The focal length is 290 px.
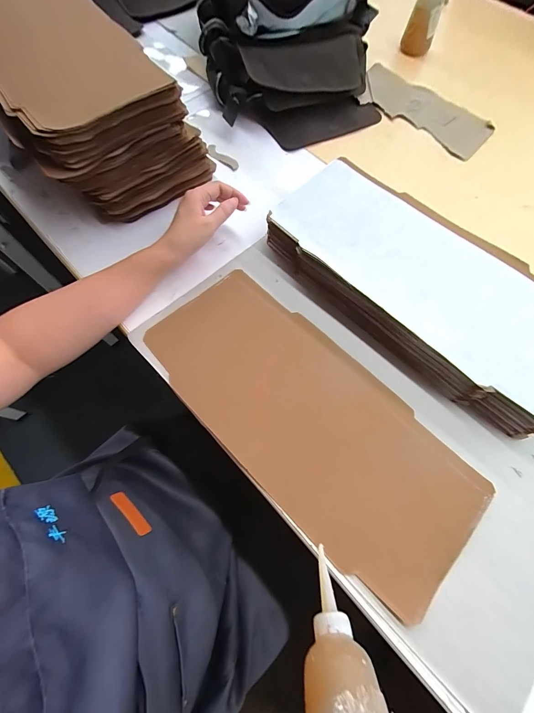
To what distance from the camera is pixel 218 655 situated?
0.35 meters

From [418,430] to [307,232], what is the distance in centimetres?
29.8

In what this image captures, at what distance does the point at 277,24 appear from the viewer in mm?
525

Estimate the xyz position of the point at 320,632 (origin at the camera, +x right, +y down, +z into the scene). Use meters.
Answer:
(0.043, 0.223, 0.235)

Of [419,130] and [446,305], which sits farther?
[419,130]

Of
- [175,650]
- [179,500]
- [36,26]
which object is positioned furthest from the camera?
[36,26]

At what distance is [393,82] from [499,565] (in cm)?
88.1

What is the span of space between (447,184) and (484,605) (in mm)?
607

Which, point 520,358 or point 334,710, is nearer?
point 334,710

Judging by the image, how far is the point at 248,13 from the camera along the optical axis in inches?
19.45

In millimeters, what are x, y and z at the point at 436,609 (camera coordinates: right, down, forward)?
(166, 248, 286)

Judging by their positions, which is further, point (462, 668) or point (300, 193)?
point (300, 193)

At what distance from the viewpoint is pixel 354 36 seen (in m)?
0.55

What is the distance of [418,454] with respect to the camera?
347mm

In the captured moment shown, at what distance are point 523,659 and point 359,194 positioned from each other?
0.55 metres

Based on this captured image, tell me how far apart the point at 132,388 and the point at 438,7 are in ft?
4.51

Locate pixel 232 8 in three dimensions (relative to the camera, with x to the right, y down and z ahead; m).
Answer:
(-0.064, -0.636, 0.533)

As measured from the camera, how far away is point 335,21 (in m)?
0.57

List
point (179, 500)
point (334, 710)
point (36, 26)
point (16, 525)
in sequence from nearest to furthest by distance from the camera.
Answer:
point (334, 710) → point (16, 525) → point (179, 500) → point (36, 26)

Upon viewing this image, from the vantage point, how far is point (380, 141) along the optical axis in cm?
55.1

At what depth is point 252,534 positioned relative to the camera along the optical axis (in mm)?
434

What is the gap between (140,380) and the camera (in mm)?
1181

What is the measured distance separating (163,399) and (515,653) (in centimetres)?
116.2
